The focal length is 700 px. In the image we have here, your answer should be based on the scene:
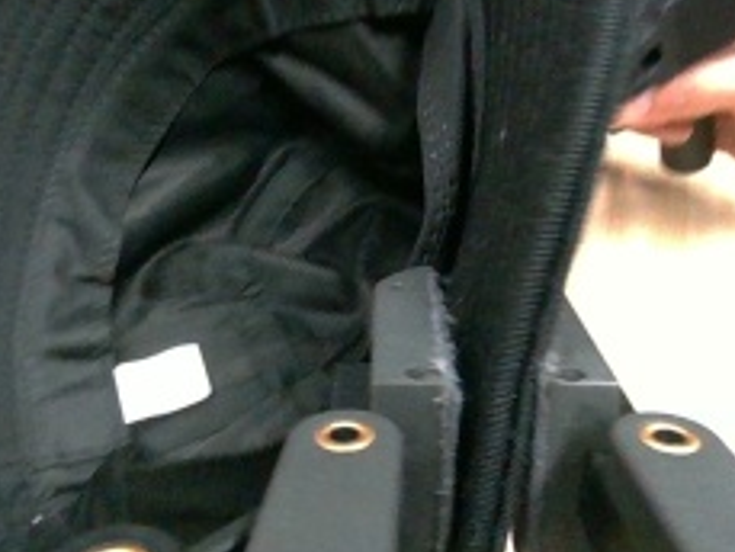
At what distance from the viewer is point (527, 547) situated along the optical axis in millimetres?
81

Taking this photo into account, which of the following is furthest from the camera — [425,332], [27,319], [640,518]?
[27,319]

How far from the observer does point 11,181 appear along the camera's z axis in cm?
24.4

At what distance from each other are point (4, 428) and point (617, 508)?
212mm

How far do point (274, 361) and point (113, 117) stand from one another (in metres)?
0.105

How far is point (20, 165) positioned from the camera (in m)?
0.245

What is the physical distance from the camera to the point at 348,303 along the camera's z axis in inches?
10.60

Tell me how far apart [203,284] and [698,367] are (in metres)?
0.193

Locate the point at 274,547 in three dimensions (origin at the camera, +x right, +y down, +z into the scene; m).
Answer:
(-0.007, 0.022, 0.057)

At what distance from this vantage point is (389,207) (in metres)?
0.275

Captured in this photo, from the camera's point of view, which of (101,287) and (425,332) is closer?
(425,332)

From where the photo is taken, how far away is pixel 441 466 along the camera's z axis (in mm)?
79

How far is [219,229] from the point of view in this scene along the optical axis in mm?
280

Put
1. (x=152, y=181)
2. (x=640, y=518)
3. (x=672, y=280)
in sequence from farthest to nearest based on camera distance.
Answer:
1. (x=672, y=280)
2. (x=152, y=181)
3. (x=640, y=518)

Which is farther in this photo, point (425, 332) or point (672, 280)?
point (672, 280)

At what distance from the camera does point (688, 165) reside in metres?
0.305

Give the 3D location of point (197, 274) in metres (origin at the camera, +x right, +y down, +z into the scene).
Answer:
(-0.065, -0.001, 0.273)

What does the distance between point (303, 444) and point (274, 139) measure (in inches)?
8.63

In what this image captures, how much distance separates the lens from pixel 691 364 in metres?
0.262

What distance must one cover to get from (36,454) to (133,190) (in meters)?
0.099

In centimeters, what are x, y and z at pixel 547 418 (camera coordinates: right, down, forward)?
(2.0, 1.6, 7.7)

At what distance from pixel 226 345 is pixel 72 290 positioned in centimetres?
5.8
